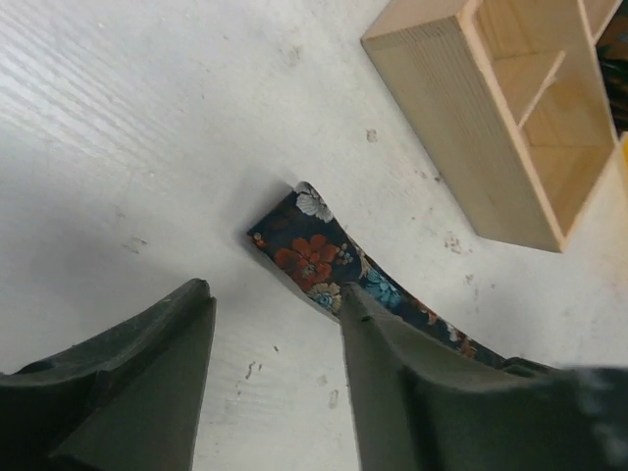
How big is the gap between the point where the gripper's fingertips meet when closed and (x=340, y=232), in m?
0.058

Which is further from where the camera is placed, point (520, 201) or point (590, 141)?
point (590, 141)

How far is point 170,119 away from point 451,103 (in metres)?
0.128

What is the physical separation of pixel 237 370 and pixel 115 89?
13.0cm

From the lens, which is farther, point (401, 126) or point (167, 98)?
point (401, 126)

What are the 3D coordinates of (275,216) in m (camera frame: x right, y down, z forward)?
(-0.017, -0.008, 0.182)

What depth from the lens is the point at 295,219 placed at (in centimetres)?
18.3

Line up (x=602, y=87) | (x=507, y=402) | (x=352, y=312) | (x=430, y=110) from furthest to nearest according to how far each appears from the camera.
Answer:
(x=602, y=87)
(x=430, y=110)
(x=352, y=312)
(x=507, y=402)

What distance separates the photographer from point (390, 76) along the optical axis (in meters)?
0.212

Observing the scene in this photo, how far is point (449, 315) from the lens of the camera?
0.292 metres

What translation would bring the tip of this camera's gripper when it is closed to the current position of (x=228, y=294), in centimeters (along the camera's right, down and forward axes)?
(-2.4, 0.7, 3.7)

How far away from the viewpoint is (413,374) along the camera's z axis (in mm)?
69

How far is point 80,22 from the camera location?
13.4 cm

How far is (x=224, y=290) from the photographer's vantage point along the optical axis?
7.25 inches

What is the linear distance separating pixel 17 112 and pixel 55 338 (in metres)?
0.078

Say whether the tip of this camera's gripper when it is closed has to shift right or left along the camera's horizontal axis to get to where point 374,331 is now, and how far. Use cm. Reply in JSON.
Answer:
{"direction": "right", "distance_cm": 2.8}

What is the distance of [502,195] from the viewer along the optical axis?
0.241 metres

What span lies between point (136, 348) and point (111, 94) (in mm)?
100

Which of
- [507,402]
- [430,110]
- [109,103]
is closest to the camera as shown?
[507,402]

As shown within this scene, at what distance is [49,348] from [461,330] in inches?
10.05

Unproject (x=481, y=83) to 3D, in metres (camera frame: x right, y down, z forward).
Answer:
(0.070, -0.064, 0.183)

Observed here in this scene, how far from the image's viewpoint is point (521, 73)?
0.242m

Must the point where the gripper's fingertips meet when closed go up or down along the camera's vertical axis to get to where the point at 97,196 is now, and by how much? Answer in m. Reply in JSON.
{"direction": "up", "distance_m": 0.033}

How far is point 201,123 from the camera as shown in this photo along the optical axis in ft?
0.540

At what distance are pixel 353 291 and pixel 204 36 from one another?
0.111m

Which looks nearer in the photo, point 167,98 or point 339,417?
point 167,98

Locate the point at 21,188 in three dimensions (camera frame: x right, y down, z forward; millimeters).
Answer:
(-96, -15, 132)
